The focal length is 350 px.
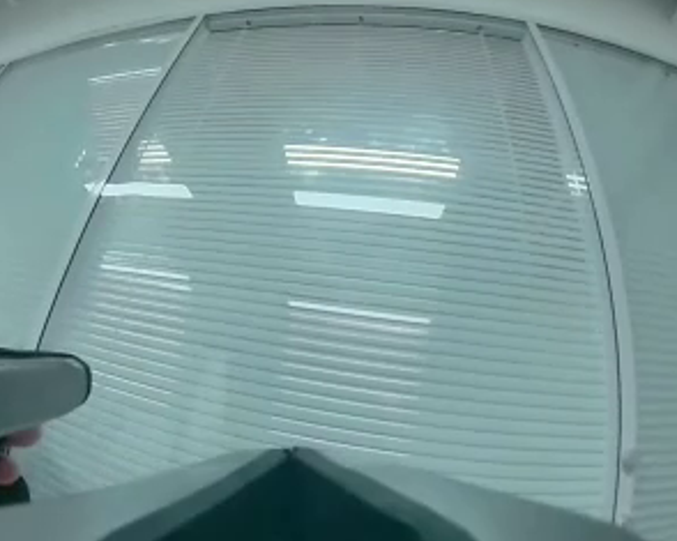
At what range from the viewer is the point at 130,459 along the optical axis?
0.47 meters

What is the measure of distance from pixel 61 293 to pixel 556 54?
143.1 cm

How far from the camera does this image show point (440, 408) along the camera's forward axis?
1.668ft

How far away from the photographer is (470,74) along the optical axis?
828 millimetres

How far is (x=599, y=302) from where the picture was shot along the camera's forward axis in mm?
567

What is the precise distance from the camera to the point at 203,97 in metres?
0.83

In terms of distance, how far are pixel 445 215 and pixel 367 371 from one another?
0.33 metres

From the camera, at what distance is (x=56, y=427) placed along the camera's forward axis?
0.49m

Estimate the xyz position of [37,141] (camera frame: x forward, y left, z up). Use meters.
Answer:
(0.814, 0.928, 0.420)

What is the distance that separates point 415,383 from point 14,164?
1.26 m

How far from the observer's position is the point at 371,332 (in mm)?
561

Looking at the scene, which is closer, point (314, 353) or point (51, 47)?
point (314, 353)

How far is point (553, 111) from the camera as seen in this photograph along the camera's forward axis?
2.512ft

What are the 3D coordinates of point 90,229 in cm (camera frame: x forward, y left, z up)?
(66.3, 55.7, 9.9)

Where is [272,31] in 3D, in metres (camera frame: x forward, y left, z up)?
(0.960, 0.189, 0.761)

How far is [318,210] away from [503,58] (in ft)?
2.38

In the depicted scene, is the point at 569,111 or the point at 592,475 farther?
the point at 569,111

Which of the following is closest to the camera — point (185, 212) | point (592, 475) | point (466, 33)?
point (592, 475)

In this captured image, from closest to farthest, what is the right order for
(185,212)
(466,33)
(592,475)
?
(592,475), (185,212), (466,33)

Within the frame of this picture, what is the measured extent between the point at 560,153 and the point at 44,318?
1184 mm

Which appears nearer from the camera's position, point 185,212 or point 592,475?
point 592,475

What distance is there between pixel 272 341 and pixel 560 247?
0.56 metres

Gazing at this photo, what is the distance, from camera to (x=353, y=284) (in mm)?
597
